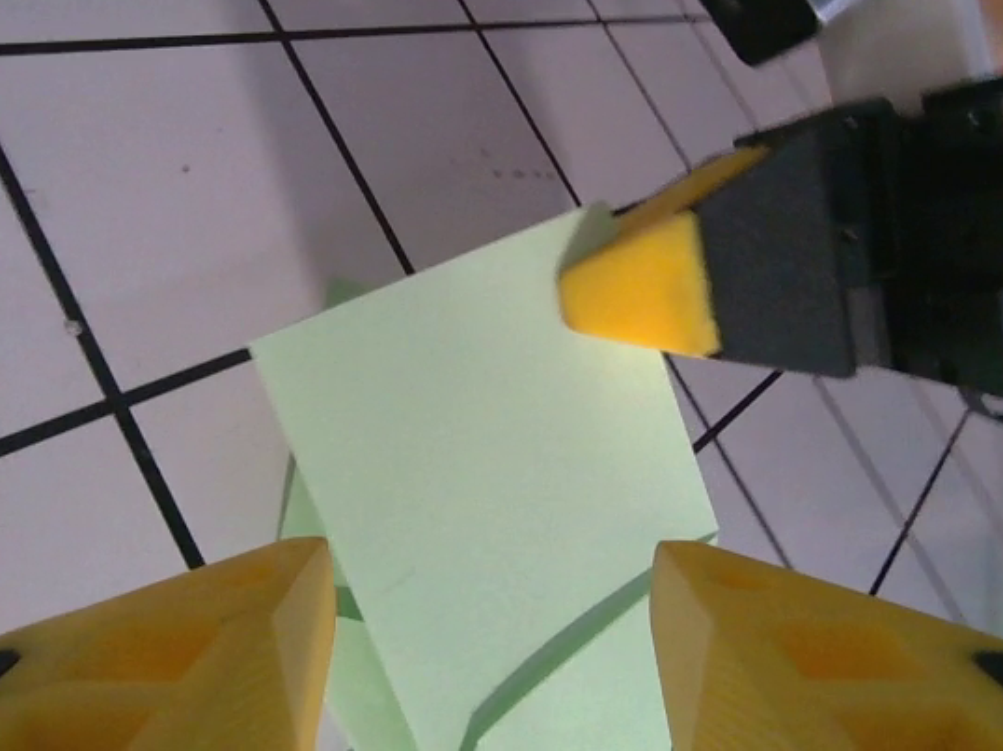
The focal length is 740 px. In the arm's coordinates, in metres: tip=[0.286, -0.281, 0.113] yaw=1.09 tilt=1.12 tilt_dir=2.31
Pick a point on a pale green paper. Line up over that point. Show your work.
Pale green paper: at (496, 466)
Spot straight below the gripper: (226, 652)
Error right in the image ≈ 0.042 m
Error up in the image ≈ 0.039 m
Image right, in the arm's axes = (cos(yaw), sin(yaw)) = (cos(1.09), sin(1.09)) = (0.462, 0.887)
Image up, in the arm's axes = (-sin(yaw), cos(yaw)) = (-0.887, 0.462)
Move = error right × image right + error up × image up = 0.042 × (0.462, 0.887) + 0.039 × (-0.887, 0.462) = (-0.015, 0.055) m
Goal = tip + move = (0.286, -0.281) + (-0.015, 0.055) = (0.271, -0.226) m
Length of the move = √((-0.015)² + 0.055²) = 0.057 m
Lined up to begin with (within 0.02 m)? 0.057 ≥ 0.02, so no
